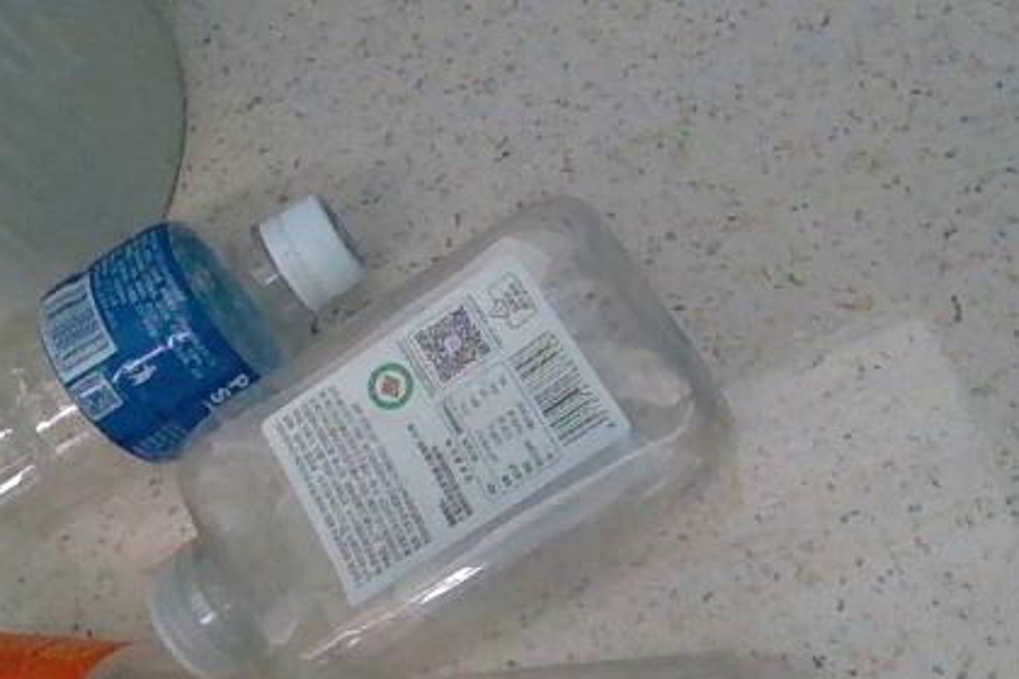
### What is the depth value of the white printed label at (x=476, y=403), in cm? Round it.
Approximately 25 centimeters.

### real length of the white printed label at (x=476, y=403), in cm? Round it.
Approximately 8 centimeters.

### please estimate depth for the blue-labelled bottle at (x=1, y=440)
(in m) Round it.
Approximately 0.27 meters.

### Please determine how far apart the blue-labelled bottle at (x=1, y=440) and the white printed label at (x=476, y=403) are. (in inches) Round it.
Approximately 6 inches.

